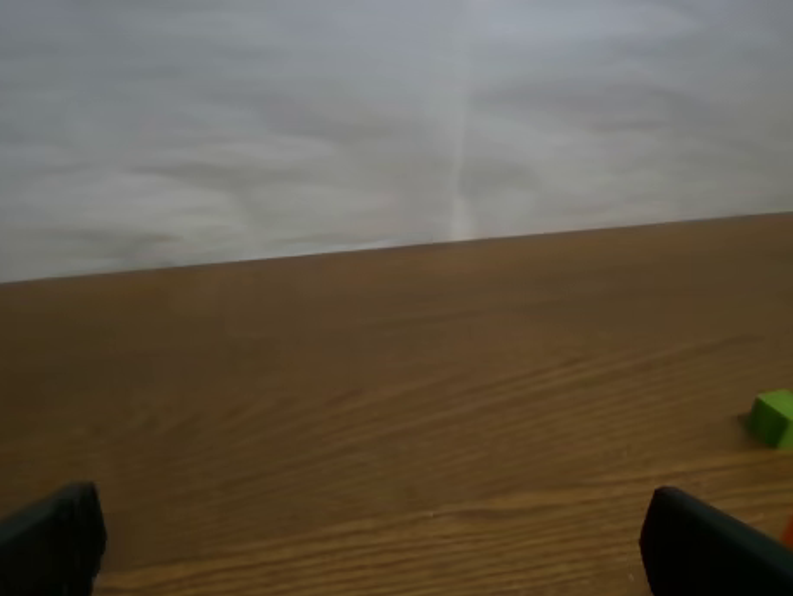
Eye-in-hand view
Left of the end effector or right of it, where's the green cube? right
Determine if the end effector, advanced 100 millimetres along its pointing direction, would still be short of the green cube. yep
